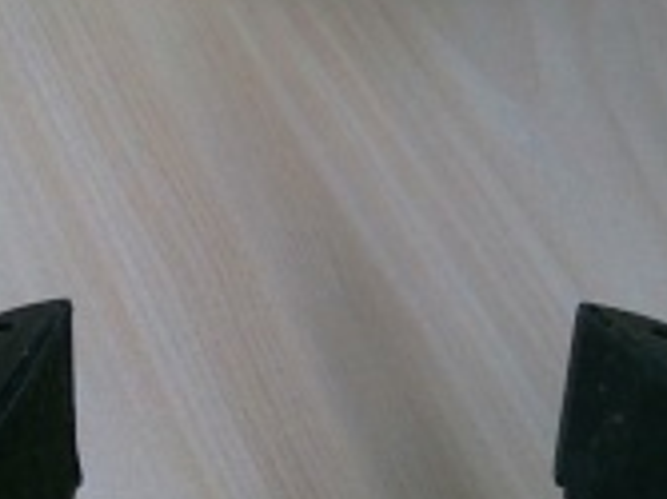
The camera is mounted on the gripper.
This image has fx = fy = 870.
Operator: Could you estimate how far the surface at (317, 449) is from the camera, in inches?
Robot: Along the camera's viewing axis, the surface at (317, 449) is 7.6 in out.
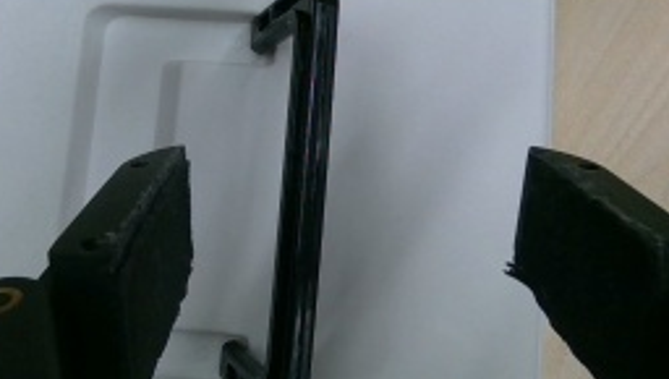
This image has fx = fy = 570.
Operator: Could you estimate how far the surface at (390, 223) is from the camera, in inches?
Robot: Along the camera's viewing axis, the surface at (390, 223) is 6.6 in out.
